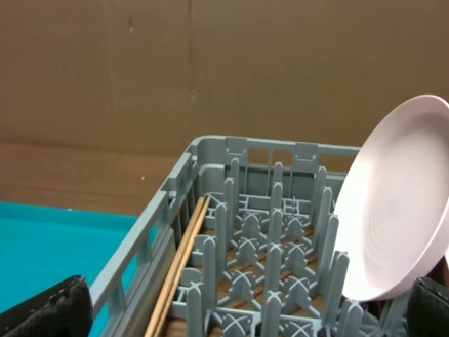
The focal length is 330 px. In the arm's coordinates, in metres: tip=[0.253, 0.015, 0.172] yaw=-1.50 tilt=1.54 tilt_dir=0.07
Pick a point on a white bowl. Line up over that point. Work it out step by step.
White bowl: pixel (405, 193)
Where the gripper would land: below the picture
Offset right in the picture ≈ 0.138 m
Offset up in the picture ≈ 0.181 m
Picture right, in the arm's axes = (cos(yaw), sin(yaw)) = (cos(-1.50), sin(-1.50)) = (0.071, -0.997)
Picture up, in the arm's axes = (-sin(yaw), cos(yaw)) = (0.997, 0.071)
Move = offset right · picture right + offset up · picture up = 0.138 · (0.071, -0.997) + 0.181 · (0.997, 0.071) = (0.190, -0.125) m
New position = tip + move = (0.253, 0.015) + (0.190, -0.125) = (0.443, -0.110) m
Distance to move = √(0.190² + (-0.125)²) = 0.227 m
Lined up before moving (within 0.02 m)? 0.227 ≥ 0.02, so no
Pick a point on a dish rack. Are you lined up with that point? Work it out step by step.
Dish rack: pixel (241, 167)
Where the gripper would land: below the picture
Offset right in the picture ≈ -0.005 m
Offset up in the picture ≈ 0.347 m
Picture right, in the arm's axes = (cos(yaw), sin(yaw)) = (cos(-1.50), sin(-1.50)) = (0.071, -0.997)
Picture up, in the arm's axes = (-sin(yaw), cos(yaw)) = (0.997, 0.071)
Move = offset right · picture right + offset up · picture up = -0.005 · (0.071, -0.997) + 0.347 · (0.997, 0.071) = (0.346, 0.030) m
New position = tip + move = (0.253, 0.015) + (0.346, 0.030) = (0.599, 0.045) m
Distance to move = √(0.346² + 0.030²) = 0.347 m
Lined up (within 0.02 m)? 0.347 ≥ 0.02, so no
